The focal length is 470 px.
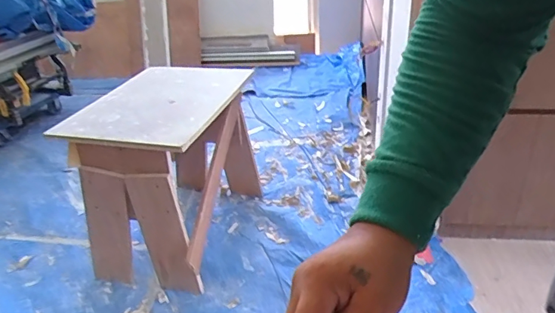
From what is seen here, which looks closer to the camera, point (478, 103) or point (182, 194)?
point (478, 103)

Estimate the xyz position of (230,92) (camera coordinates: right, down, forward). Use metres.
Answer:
(-0.144, -0.198, 1.435)

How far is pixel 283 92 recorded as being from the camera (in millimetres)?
2694

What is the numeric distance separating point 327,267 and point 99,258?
4.336 feet

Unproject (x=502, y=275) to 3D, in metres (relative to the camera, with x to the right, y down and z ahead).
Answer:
(0.723, 0.380, 1.494)

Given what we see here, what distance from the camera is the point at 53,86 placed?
255.4 centimetres

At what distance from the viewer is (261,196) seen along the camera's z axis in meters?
1.831

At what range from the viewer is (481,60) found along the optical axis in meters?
0.383

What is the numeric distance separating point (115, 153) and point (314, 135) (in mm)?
1126

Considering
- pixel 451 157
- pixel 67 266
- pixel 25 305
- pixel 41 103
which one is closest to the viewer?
pixel 451 157

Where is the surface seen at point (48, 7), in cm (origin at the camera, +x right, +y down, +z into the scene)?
(-108.5, -70.4, 220.2)

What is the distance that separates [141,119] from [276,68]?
1.708 meters

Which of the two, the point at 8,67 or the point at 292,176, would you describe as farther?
the point at 8,67

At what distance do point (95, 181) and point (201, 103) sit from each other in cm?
37.2

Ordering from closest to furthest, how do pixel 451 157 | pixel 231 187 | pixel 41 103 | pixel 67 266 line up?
1. pixel 451 157
2. pixel 67 266
3. pixel 231 187
4. pixel 41 103

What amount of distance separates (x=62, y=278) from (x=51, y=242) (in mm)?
208

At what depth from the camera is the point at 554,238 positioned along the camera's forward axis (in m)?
1.504

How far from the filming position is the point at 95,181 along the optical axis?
1297mm

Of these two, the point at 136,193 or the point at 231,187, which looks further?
the point at 231,187

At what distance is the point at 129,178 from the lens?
4.209 ft

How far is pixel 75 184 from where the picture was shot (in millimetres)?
1976

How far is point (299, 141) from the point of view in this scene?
2175 mm

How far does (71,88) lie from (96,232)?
1.541 metres
